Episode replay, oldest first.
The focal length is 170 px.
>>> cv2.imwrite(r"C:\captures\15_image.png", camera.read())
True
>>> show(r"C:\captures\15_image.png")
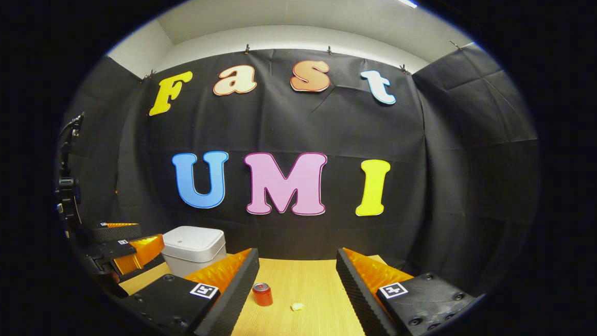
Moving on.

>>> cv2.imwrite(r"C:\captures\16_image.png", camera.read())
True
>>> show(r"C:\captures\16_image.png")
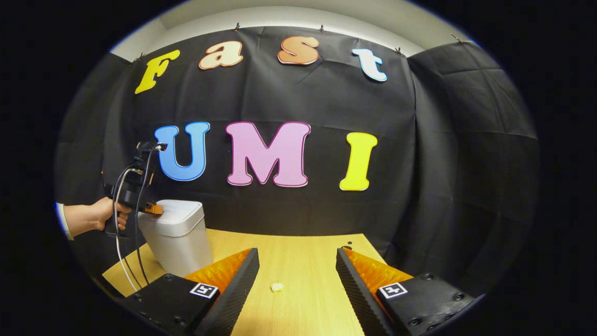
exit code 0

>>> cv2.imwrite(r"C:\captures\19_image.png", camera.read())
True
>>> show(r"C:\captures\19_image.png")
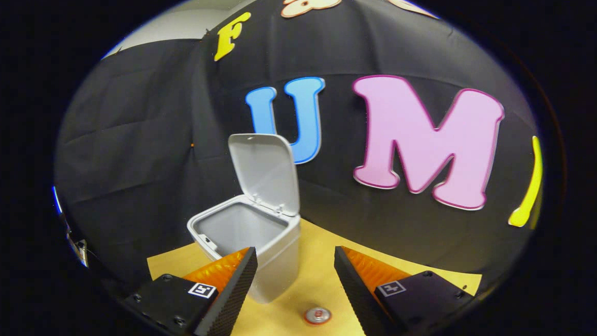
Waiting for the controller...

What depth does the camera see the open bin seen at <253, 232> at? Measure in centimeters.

45.7 cm

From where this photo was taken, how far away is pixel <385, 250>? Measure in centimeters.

45.7 cm

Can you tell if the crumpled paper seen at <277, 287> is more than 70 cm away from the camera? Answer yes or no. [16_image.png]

No

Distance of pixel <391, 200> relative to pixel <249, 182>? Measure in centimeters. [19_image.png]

37.8 cm

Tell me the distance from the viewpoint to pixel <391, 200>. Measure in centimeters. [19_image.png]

37.4 cm

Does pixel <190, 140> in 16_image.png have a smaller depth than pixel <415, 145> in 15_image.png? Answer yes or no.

Yes

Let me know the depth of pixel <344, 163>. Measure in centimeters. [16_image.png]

72.7 cm

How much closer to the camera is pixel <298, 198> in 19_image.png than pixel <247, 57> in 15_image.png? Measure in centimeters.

38.9 cm

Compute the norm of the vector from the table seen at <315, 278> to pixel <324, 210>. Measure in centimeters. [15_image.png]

37.6 cm

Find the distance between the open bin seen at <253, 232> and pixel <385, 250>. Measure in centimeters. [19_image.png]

46.0 cm

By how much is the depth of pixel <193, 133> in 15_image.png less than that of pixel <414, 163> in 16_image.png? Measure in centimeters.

10.5 cm

